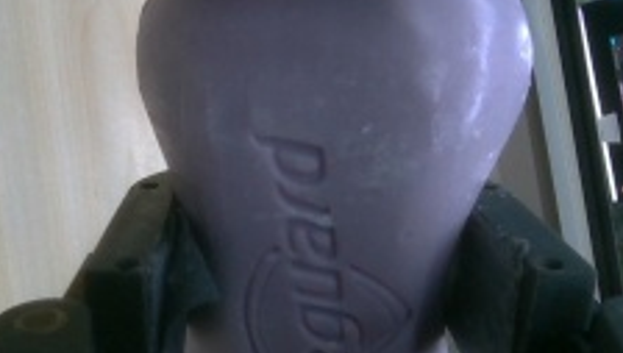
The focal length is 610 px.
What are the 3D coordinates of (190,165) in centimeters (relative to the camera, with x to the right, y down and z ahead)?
(-1.5, -0.1, 7.6)

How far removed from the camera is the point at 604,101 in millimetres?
1551

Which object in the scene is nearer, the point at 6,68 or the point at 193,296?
the point at 193,296

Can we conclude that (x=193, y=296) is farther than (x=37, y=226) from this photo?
No

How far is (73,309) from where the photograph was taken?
65 millimetres

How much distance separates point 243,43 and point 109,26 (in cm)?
21.6

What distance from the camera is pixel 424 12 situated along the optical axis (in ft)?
0.226

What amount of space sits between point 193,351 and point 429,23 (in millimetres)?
55

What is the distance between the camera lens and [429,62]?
71 millimetres

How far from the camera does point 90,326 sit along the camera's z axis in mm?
64

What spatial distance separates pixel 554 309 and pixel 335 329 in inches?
1.06

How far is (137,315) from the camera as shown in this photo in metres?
0.068

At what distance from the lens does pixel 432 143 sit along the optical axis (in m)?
0.074

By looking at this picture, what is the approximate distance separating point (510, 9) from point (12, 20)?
0.199 meters

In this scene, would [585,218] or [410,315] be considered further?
[585,218]

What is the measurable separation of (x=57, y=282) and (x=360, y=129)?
182 mm

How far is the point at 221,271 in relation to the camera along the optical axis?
80mm

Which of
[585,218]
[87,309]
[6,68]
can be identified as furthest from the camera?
[585,218]

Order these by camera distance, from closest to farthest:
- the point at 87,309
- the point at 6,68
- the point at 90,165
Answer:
the point at 87,309, the point at 6,68, the point at 90,165

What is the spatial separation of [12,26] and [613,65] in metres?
1.588

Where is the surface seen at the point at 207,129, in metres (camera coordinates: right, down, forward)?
(-0.013, -0.006, 0.073)

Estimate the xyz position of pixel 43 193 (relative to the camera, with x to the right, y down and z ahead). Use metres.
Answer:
(-0.100, 0.006, 0.217)

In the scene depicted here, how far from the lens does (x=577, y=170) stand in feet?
4.950
